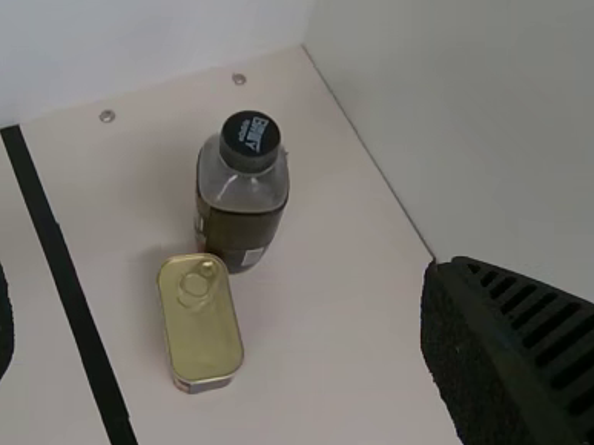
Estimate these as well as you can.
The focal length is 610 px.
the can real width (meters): 0.054
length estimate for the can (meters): 0.104
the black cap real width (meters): 0.037
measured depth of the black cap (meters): 0.393
